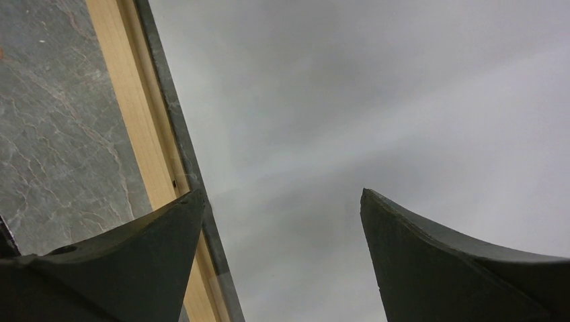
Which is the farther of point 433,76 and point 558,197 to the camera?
point 558,197

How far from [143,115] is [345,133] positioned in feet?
0.405

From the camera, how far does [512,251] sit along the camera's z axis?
0.074 metres

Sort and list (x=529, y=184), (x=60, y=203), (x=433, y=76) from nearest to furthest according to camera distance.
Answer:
(x=60, y=203) → (x=433, y=76) → (x=529, y=184)

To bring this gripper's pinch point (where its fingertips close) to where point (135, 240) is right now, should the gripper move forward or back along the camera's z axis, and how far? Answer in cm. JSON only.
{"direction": "back", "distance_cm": 6.6}

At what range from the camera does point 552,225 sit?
0.227 metres

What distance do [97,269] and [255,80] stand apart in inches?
5.52

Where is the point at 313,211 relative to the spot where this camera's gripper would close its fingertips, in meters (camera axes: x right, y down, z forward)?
(0.021, 0.016, 0.047)

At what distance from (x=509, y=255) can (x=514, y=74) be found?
20.3 centimetres

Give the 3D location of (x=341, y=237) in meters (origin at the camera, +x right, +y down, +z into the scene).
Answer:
(0.040, 0.053, 0.201)

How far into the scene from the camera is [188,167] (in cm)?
18.1

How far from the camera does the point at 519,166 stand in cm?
21.7

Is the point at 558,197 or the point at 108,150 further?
the point at 558,197

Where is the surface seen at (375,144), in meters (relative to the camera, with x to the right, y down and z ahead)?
(0.062, -0.012, 0.198)

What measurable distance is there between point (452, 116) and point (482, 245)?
151 mm

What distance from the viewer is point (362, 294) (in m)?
0.209

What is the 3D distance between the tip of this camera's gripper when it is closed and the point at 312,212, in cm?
5.4

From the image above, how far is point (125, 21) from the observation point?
0.518 ft

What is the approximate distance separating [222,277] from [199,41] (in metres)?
0.151

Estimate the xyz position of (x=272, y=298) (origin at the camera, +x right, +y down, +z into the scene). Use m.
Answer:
(-0.008, 0.094, 0.199)

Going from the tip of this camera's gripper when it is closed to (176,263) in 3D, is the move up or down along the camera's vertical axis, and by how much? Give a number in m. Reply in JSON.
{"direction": "down", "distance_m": 0.023}

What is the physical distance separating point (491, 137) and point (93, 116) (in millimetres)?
268

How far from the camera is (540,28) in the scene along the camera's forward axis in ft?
0.678

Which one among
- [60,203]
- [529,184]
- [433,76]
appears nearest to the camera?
[60,203]

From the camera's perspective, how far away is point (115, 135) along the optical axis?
0.570 ft

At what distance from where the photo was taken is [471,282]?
0.062 metres
